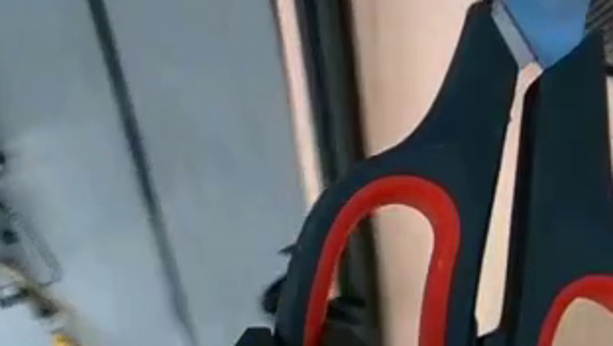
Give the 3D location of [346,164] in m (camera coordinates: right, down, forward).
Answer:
(0.020, -0.004, 0.333)

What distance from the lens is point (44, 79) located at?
6.929 feet

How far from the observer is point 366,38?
1.037 ft

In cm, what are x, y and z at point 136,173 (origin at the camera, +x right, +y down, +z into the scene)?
(-54.1, 0.4, 199.5)

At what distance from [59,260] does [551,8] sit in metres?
2.73

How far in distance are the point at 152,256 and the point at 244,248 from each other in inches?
18.62

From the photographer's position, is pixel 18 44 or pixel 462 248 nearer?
pixel 462 248

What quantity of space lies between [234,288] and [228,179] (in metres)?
0.37

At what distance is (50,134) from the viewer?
2227mm

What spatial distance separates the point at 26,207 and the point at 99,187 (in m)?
0.63

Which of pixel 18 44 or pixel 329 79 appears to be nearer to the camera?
pixel 329 79

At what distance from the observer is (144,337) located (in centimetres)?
240.5

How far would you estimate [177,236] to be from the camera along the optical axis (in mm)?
1995

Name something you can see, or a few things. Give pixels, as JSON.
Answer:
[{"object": "red-handled scissors", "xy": [505, 313]}]

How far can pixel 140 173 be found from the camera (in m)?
1.99

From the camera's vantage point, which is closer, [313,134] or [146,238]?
[313,134]

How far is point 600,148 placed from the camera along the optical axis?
113mm

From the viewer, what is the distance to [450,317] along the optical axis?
0.343 feet
